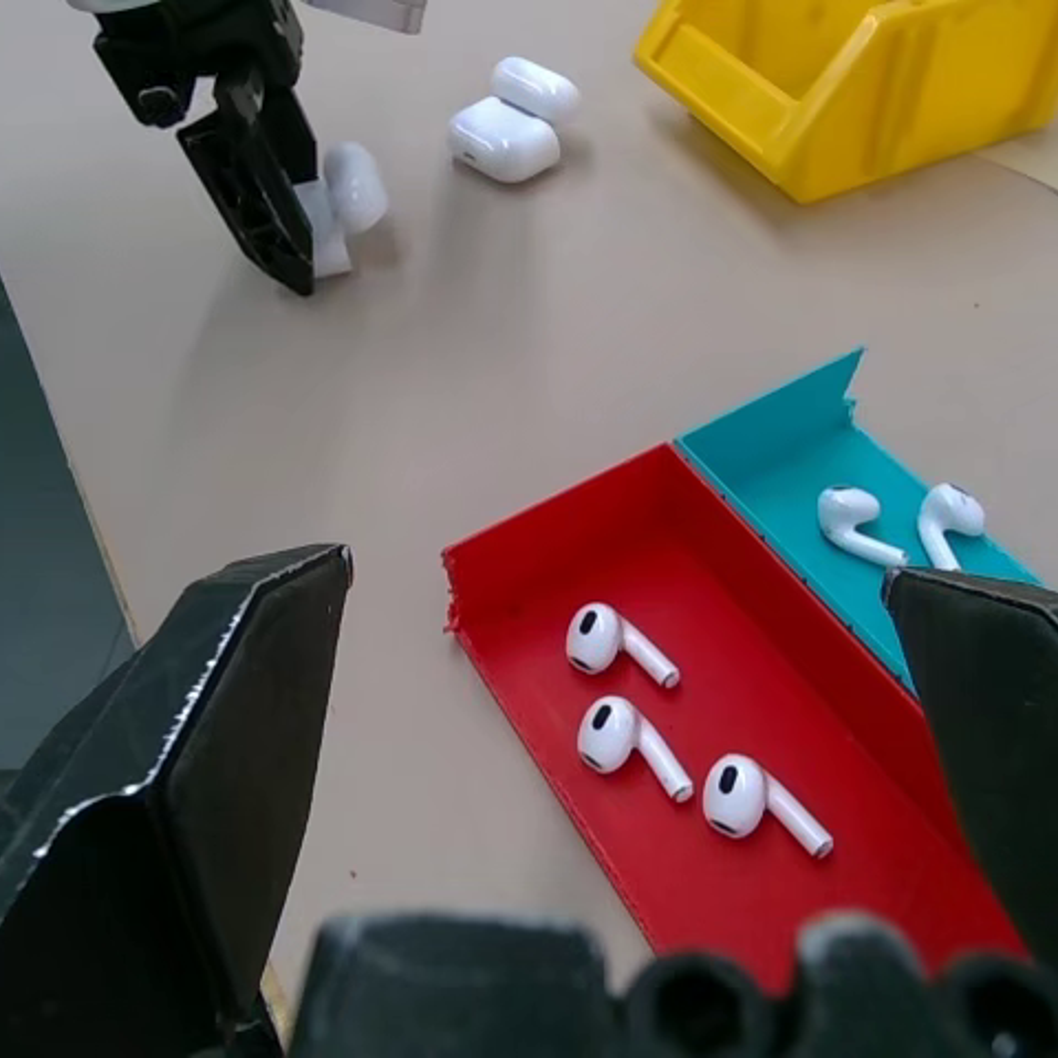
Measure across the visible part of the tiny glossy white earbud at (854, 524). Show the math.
True size ~ 2.3 cm
Opposite edges: (835, 488), (873, 561)
Apparent size = sqrt((873 - 835)**2 + (561 - 488)**2) = 82 px
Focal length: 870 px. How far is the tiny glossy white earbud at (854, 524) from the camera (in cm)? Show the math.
Distance from the camera = focal length * true size / apparent size = 870 * 2.3 / 82 = 24.4 cm
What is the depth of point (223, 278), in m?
0.350
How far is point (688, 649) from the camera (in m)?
0.231
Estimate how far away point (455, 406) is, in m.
0.294
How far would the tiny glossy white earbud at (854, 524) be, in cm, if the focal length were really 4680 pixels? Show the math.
Distance from the camera = focal length * true size / apparent size = 4680 * 2.3 / 82 = 131.3 cm
